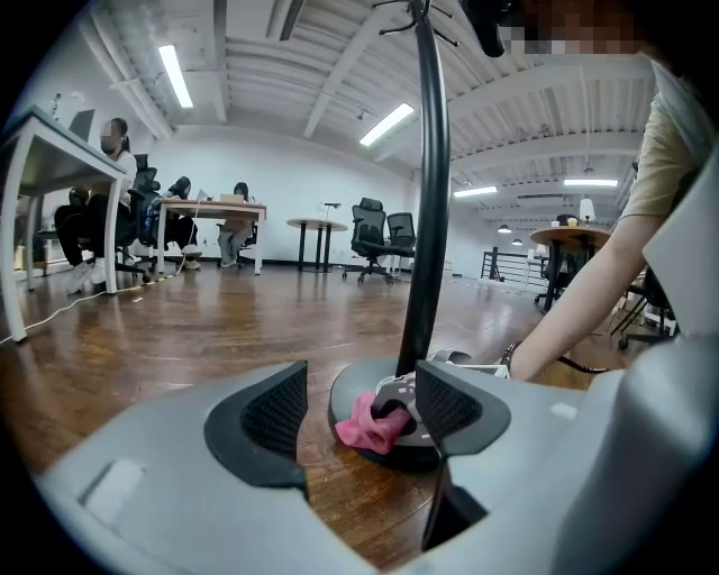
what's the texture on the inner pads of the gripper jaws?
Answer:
fine raised grid of bumps
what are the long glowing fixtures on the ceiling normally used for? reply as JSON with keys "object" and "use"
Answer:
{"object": "ceiling light", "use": "lighting the room"}
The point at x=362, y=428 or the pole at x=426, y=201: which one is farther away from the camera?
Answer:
pole
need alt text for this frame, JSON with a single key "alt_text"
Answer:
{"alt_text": "Fisheye view from a gripper near the base of a black stand in an office, with people seated at desks in the background"}
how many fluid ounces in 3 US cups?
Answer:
3 US cups is 24 US fluid ounces.
